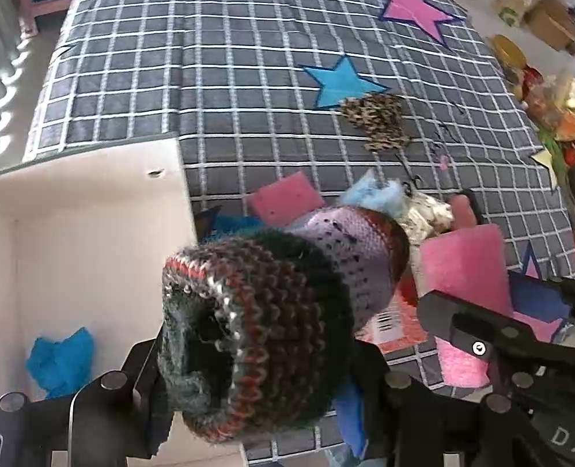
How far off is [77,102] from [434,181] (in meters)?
0.472

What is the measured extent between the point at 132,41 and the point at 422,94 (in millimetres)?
441

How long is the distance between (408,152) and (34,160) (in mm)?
430

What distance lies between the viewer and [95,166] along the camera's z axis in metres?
0.278

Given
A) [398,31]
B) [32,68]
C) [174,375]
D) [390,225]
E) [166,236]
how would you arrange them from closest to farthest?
[174,375]
[390,225]
[166,236]
[398,31]
[32,68]

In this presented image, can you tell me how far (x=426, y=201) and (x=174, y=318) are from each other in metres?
0.342

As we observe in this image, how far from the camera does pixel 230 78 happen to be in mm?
427

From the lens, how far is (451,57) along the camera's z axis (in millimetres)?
551

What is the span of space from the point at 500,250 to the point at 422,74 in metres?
0.467

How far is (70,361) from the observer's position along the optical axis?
0.246 meters

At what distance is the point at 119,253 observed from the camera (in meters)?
0.322

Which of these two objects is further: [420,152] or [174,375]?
[420,152]

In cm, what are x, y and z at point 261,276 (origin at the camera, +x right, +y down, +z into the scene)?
(-0.5, 0.8, 6.9)

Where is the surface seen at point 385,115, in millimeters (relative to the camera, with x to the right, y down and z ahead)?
(124, -145, 411)

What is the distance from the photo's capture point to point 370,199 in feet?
1.152

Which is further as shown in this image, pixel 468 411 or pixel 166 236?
pixel 166 236

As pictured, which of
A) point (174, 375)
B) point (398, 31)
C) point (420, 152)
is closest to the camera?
point (174, 375)

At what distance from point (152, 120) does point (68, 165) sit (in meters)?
0.145

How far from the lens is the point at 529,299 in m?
0.141

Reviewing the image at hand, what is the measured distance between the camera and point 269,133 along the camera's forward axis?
409mm

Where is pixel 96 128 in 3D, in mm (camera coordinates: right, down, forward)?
(-224, -125, 363)

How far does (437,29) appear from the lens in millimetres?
576

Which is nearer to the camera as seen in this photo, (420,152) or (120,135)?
(120,135)
